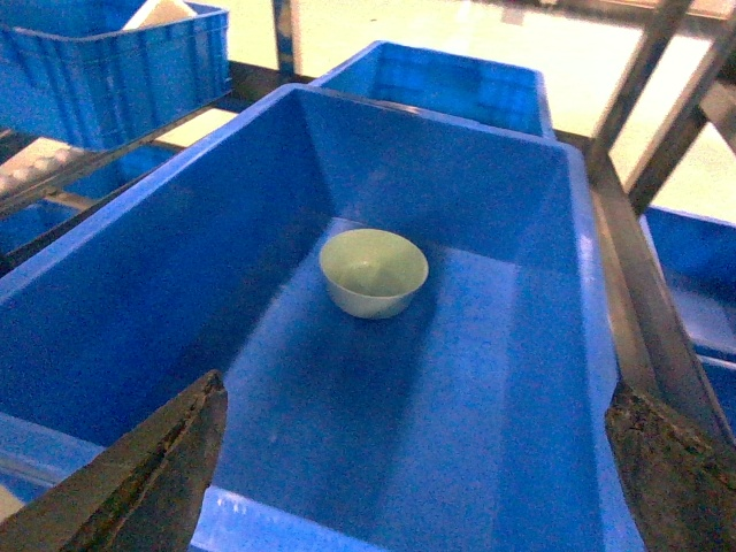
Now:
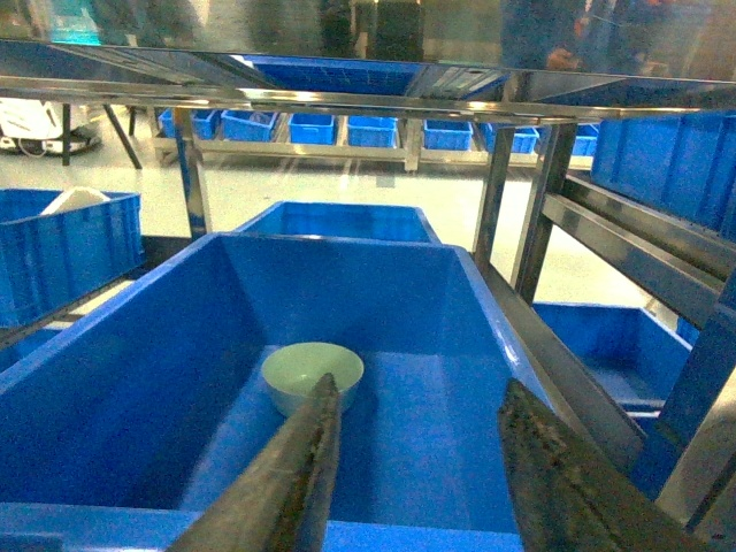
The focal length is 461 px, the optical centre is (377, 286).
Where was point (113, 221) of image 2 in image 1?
[197, 42]
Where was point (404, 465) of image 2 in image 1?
[445, 386]
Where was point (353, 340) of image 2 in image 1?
[427, 228]
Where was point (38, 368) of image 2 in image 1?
[76, 252]
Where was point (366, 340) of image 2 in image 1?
[440, 231]
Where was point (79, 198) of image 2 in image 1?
[164, 10]
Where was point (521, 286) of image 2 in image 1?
[635, 194]
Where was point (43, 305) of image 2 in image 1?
[127, 132]
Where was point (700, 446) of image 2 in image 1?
out of view
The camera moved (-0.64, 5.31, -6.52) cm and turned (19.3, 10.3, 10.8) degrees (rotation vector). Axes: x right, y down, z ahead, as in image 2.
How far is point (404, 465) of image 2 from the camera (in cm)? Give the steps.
Same point in image 1: (445, 386)
Lens distortion: small
With the camera's turn undone = (445, 386) rotated by (-19.3, -10.3, -10.8) degrees = (401, 556)
Parallax in y = 556 − 465 = 91 px
Pixels from centre = 556 − 286 = 270 px
Depth = (focal length × move down − pixels from centre × move ahead) ÷ parallax = (461 × 5.31 − 270 × (-6.52)) ÷ 91 = (2447.91 − (-1760.4)) ÷ 91 = 4208.31 ÷ 91 = 46.2 cm
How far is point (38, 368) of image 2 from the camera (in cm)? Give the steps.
Same point in image 1: (76, 252)
Lens distortion: small
With the camera's turn undone = (76, 252) rotated by (-19.3, -10.3, -10.8) degrees = (-69, 498)
Parallax in y = 498 − 368 = 130 px
Pixels from centre = 498 − 286 = 212 px
Depth = (focal length × move down − pixels from centre × move ahead) ÷ parallax = (461 × 5.31 − 212 × (-6.52)) ÷ 130 = (2447.91 − (-1382.24)) ÷ 130 = 3830.15 ÷ 130 = 29.5 cm
